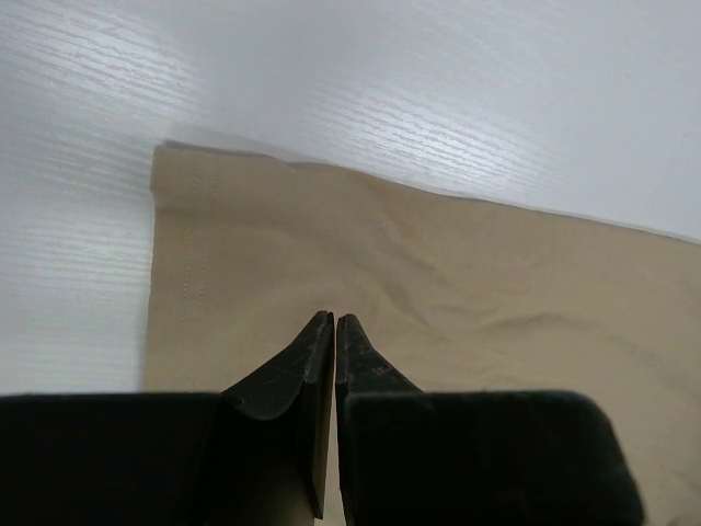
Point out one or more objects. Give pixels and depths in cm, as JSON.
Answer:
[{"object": "tan t-shirt", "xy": [438, 285], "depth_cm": 22.0}]

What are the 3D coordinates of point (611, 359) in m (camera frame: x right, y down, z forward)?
(0.170, 0.060, 0.280)

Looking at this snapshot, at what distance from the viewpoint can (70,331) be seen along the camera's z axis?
0.596 ft

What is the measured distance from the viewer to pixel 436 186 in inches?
7.78

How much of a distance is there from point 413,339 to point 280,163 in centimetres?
11.5

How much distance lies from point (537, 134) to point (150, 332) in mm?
199

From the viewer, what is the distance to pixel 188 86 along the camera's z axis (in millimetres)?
155

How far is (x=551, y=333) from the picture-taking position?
25.5cm

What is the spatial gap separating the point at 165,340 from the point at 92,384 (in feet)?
0.131

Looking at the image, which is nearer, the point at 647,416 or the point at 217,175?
the point at 217,175

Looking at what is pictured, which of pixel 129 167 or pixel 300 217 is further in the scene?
pixel 300 217

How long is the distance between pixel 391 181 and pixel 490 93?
0.057 meters

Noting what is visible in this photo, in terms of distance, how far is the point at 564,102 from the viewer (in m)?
0.196

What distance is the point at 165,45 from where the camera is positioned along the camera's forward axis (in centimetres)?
14.8

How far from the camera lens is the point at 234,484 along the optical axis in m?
0.039

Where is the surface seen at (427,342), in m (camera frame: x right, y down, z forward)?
(0.040, 0.040, 0.234)

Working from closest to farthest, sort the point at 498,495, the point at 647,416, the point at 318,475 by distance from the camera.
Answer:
the point at 498,495 < the point at 318,475 < the point at 647,416

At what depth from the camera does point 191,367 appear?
0.666ft
